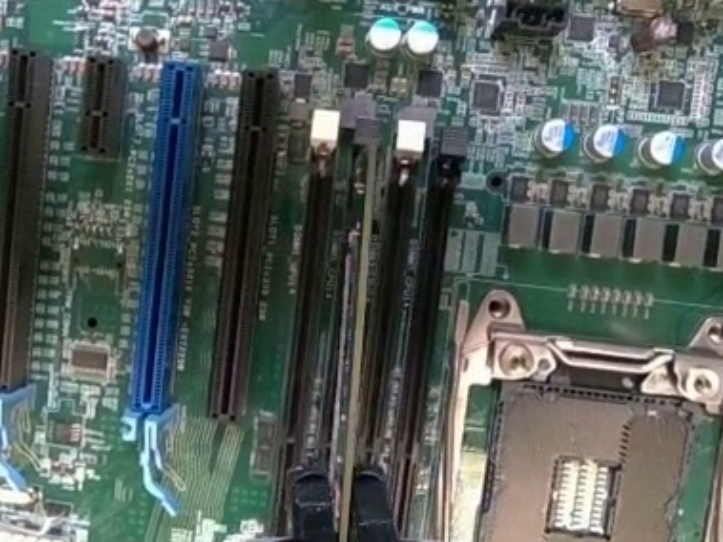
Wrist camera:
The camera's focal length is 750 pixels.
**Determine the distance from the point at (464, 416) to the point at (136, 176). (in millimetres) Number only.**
108

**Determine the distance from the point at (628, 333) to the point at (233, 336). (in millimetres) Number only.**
102

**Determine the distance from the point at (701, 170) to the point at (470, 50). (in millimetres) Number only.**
66

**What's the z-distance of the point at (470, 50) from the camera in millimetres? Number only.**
198

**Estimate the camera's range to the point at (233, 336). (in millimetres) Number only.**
191

